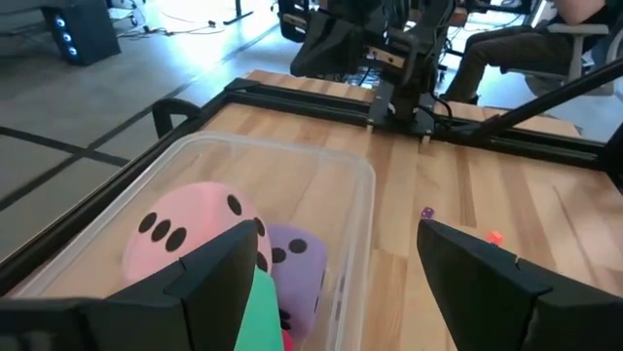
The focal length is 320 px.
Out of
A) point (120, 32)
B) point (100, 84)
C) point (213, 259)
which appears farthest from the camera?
point (120, 32)

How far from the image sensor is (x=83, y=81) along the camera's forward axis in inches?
108.36

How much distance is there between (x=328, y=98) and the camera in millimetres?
685

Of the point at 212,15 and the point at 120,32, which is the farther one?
the point at 212,15

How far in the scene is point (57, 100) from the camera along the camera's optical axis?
2464mm

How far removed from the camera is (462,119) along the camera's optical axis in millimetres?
630

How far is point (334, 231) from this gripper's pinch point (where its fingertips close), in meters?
0.311

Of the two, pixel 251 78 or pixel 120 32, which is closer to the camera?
pixel 251 78

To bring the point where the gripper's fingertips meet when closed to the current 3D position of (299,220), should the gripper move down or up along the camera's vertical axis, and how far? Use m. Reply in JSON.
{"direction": "down", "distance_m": 0.038}

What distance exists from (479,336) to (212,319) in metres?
0.063

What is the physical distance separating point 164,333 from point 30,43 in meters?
4.542

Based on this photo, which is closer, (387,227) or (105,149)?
(387,227)

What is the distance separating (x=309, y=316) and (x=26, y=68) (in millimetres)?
3926

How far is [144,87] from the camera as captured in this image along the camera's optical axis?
2.720 meters

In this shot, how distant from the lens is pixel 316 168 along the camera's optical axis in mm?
520

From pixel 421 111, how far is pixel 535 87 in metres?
1.820

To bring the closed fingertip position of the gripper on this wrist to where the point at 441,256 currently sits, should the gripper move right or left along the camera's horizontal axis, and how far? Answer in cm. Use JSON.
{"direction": "right", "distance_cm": 2.7}

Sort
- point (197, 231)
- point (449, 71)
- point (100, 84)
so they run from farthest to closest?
1. point (449, 71)
2. point (100, 84)
3. point (197, 231)

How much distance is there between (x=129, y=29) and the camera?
12.882ft

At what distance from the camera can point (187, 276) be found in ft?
0.215

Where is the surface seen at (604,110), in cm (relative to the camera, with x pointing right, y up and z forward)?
(235.9, 55.0, 252.9)

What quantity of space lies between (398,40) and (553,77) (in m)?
2.086

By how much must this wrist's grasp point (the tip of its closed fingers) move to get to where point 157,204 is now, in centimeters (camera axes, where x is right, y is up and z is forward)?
(-12.7, 0.0, 12.5)

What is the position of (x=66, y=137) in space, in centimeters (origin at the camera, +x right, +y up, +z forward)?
(-164.1, 26.9, 207.0)

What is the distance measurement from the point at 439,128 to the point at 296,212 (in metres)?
0.336

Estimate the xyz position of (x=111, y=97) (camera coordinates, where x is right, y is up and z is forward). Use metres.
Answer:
(-1.641, 0.653, 2.534)

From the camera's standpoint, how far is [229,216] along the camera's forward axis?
217 millimetres
